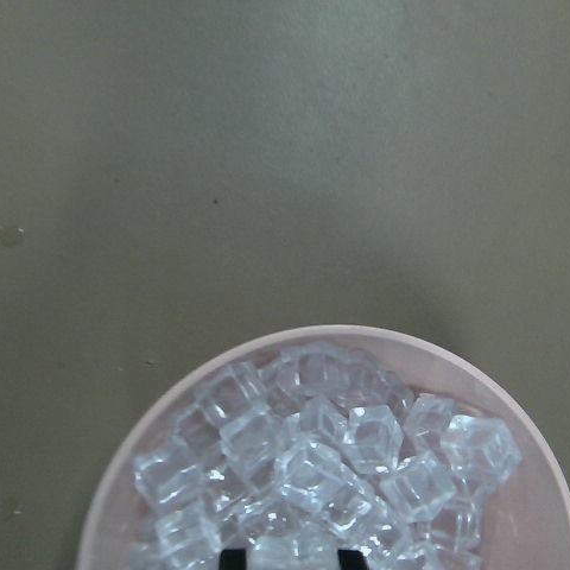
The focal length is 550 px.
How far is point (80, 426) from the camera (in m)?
0.297
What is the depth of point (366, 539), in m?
0.247
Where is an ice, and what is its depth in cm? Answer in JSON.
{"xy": [371, 444], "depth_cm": 25.3}
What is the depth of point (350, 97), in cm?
31.5
